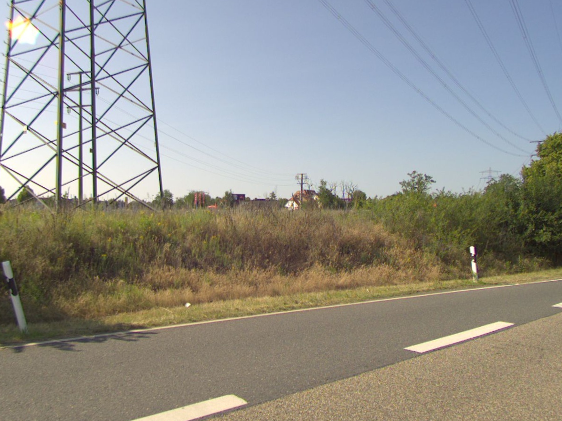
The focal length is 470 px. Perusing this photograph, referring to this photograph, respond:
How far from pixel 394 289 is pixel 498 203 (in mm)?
13437

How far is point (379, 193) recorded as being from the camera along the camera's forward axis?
20735 millimetres

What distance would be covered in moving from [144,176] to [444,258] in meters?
16.1

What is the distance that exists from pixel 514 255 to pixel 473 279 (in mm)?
7969

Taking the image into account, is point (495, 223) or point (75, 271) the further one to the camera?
point (495, 223)

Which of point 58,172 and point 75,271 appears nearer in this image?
point 75,271

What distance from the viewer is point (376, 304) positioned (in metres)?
9.97

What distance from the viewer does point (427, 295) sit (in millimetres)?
11680

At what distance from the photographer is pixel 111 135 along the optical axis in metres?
27.2

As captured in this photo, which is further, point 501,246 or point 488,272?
point 501,246

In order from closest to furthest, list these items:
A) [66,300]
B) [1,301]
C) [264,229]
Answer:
[1,301] → [66,300] → [264,229]

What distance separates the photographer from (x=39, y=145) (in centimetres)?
2516

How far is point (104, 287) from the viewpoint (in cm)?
965

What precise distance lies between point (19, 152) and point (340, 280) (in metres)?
19.9

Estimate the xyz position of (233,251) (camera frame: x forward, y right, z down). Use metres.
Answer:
(13.53, -1.41, 1.15)

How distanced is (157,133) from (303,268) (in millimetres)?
14284

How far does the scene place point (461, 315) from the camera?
8853 millimetres

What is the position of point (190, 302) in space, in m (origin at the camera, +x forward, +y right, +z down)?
(9.98, -2.00, 1.94)

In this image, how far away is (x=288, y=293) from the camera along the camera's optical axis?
39.6ft

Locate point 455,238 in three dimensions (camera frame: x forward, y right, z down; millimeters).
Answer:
(20618, 7279, 1171)

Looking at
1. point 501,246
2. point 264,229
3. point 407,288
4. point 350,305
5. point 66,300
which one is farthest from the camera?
point 501,246

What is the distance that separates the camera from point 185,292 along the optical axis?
10.4m

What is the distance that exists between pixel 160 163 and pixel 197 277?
15.0 m
